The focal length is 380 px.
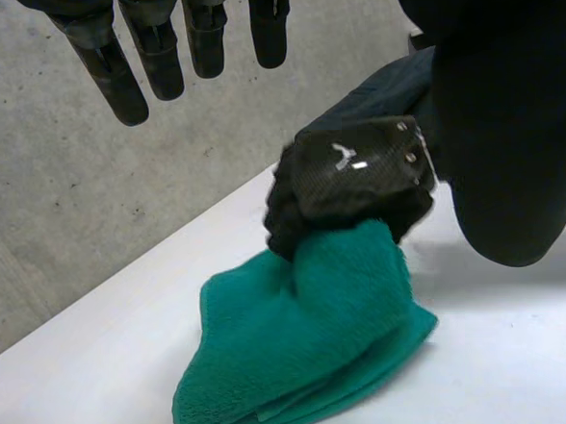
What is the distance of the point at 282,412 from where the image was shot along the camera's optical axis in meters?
0.252

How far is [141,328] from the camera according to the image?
453 millimetres

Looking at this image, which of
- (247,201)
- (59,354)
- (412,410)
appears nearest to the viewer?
(412,410)

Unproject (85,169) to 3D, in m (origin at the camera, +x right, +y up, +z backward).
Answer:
(-0.335, 0.072, -0.634)

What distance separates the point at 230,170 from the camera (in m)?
0.871

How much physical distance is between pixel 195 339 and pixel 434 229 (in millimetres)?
285

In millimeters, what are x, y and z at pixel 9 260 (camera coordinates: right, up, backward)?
(-406, -71, -554)

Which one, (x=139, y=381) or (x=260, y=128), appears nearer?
(x=139, y=381)

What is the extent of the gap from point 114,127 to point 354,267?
23.36 inches

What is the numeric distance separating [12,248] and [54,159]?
0.150 meters

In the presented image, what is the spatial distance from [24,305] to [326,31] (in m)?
1.059

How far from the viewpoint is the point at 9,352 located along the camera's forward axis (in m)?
0.538

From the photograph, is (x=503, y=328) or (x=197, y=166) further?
(x=197, y=166)

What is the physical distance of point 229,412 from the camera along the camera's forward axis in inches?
9.67

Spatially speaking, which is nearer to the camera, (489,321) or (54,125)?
(489,321)

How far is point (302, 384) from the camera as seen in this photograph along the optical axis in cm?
23.8

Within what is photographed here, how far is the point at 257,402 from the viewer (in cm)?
24.2

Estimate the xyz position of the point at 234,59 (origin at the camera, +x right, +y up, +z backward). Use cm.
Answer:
(-11.4, 36.0, -88.2)

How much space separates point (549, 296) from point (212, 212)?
0.619 m

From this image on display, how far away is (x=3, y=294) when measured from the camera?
1.796ft

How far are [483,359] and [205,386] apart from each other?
18.8 centimetres

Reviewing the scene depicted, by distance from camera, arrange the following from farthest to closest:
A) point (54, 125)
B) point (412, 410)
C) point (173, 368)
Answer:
point (54, 125) > point (173, 368) > point (412, 410)

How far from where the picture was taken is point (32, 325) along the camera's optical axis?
0.575m
